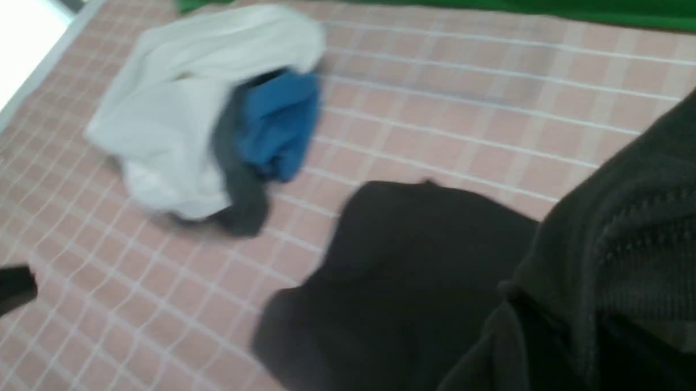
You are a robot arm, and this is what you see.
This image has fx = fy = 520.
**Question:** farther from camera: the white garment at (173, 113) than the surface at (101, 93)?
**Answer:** no

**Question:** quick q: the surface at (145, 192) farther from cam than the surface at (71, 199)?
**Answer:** no

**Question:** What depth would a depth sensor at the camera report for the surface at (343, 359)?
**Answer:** 0.430 m

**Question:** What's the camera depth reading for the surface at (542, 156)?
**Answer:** 0.441 m

